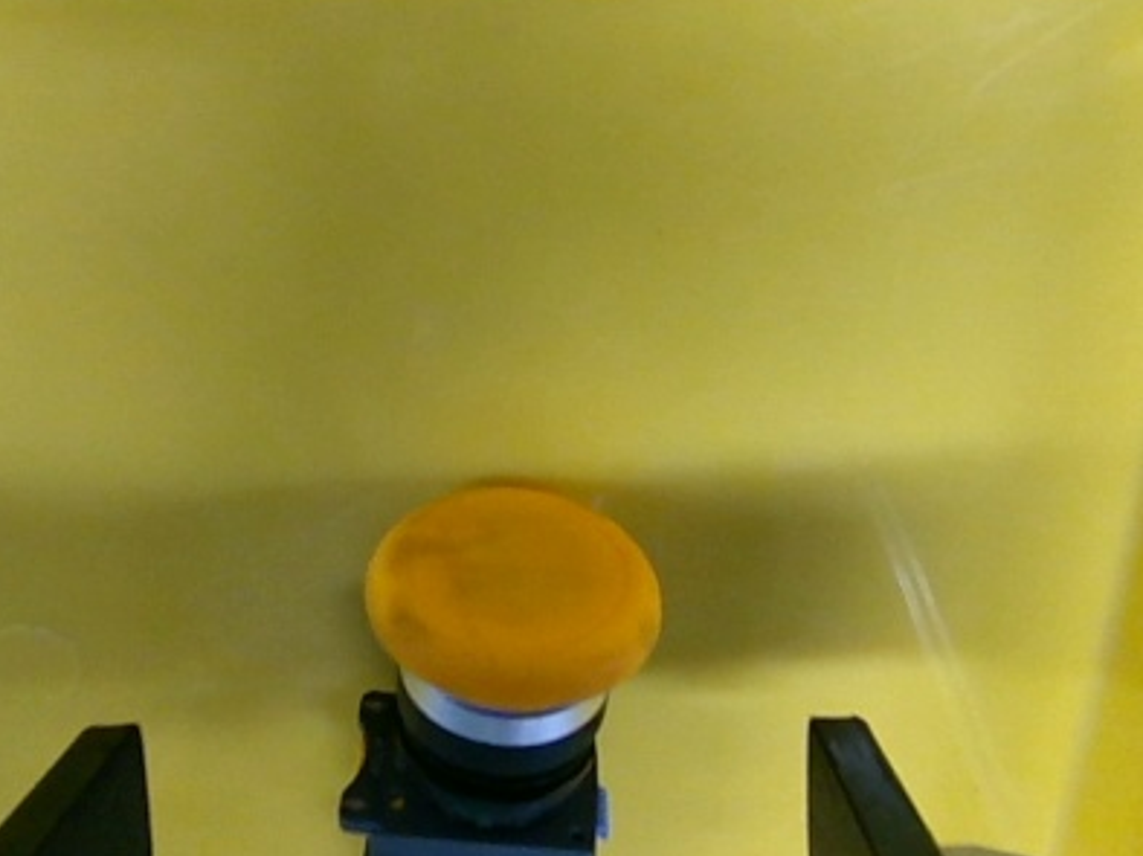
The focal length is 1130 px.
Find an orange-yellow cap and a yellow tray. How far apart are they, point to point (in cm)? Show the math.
Orange-yellow cap: pixel (509, 596), depth ≈ 14.8 cm
Yellow tray: pixel (871, 132), depth ≈ 14.4 cm
Gap in the image plane ≈ 7.6 cm
Depth gap = 14.8 − 14.4 = 0.4 cm
Straight-line distance = √(gap in the image plane² + depth gap²) = √(7.6² + 0.4²) = 7.6 cm
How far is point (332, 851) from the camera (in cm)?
19.8
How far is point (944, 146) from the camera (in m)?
0.145
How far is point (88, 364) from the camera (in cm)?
15.7
